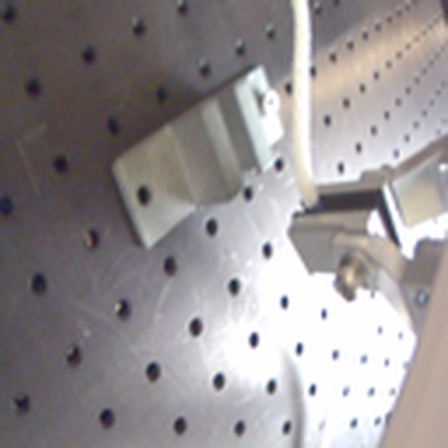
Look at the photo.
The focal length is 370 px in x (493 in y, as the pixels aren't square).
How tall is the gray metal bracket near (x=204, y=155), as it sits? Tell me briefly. I'd say 2.8 cm.
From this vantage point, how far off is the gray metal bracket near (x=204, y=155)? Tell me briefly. Depth: 13.7 cm.
